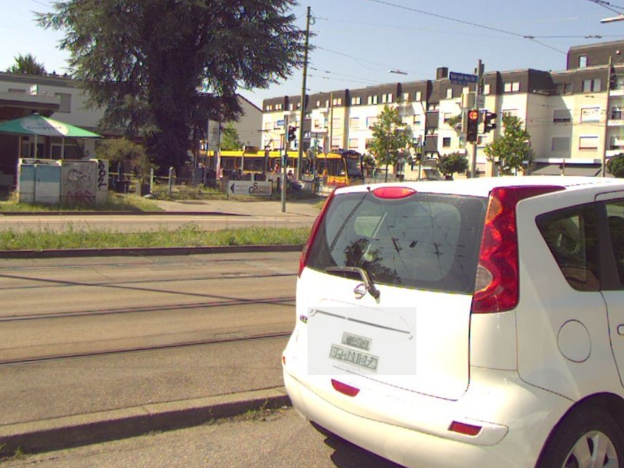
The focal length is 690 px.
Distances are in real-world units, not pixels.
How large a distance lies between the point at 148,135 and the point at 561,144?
1988 inches

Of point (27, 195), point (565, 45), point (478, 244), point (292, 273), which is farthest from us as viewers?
point (565, 45)

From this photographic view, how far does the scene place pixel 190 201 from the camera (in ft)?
81.5

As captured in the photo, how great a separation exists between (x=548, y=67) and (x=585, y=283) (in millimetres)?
77800

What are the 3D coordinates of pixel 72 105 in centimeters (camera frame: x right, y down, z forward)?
(-1739, -886, 4817)

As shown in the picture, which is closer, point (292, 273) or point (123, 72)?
point (292, 273)

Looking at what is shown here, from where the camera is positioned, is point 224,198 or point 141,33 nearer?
point 224,198

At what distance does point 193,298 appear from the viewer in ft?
25.4

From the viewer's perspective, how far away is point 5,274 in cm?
838

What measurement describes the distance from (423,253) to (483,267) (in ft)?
2.68

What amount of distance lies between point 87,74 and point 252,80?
8.81 m

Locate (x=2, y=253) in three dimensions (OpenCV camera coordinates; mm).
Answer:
(-4578, 296, 9843)

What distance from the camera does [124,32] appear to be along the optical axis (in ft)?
113

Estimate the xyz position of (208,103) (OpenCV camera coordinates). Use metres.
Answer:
(-5.86, -7.09, 38.27)

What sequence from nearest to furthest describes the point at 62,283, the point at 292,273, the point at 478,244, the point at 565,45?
the point at 478,244 < the point at 292,273 < the point at 62,283 < the point at 565,45

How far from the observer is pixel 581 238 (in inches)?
124

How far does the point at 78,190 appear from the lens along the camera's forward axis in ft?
71.7

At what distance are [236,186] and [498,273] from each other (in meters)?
27.1

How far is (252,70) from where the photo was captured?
41431 mm

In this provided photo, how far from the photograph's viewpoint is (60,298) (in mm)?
7391

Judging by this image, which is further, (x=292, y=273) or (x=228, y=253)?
(x=228, y=253)

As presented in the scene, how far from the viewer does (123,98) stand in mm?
33853

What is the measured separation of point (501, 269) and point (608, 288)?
0.62m
